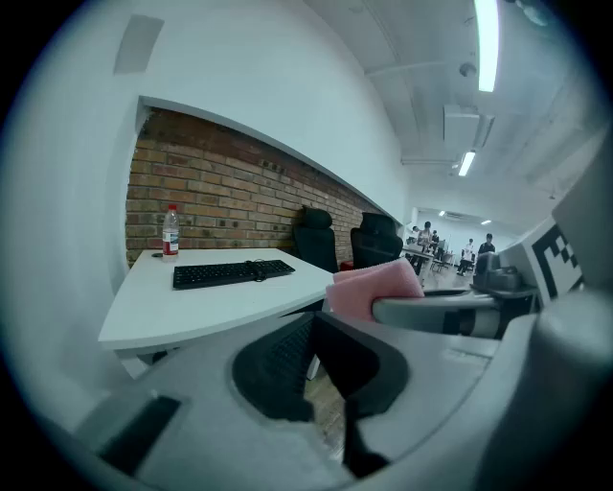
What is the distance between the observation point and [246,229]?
2.838 feet

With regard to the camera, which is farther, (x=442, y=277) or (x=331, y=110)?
(x=442, y=277)

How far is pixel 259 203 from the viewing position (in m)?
0.888

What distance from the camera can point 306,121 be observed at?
2.637 ft

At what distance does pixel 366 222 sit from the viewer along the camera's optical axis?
121.2cm

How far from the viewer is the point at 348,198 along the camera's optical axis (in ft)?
5.295

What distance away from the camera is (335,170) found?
1.131 metres

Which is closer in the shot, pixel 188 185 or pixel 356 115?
pixel 188 185

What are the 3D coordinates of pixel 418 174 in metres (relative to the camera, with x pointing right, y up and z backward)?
(3.048, 1.994, -3.277)

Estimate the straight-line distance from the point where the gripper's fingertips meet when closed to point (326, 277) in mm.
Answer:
561

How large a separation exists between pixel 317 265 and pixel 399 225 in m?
3.541

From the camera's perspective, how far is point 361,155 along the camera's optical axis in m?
1.386

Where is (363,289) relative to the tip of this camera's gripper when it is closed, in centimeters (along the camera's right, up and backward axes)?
(4.7, 0.7, -3.1)

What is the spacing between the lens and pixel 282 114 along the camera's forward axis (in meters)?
0.675

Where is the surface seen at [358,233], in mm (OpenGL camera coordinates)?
(452, 104, -1297)

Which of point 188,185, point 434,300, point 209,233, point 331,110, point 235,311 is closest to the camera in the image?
point 434,300

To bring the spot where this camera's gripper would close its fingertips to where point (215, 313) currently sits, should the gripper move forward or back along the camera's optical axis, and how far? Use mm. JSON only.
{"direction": "forward", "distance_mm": 183}

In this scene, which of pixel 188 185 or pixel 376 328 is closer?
pixel 376 328

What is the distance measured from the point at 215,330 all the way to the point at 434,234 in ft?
18.215

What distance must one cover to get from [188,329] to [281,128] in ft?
3.221

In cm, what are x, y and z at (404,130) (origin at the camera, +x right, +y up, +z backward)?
(176.7, 212.6, -199.0)

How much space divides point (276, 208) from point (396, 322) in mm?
988

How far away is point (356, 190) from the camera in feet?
4.876

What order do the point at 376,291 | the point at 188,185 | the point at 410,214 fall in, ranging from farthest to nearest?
the point at 410,214
the point at 188,185
the point at 376,291

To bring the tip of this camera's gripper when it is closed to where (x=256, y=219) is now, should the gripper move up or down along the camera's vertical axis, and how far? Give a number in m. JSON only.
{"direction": "up", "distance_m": 0.219}

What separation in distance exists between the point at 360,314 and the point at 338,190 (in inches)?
58.37

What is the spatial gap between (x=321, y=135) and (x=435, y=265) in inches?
230.17
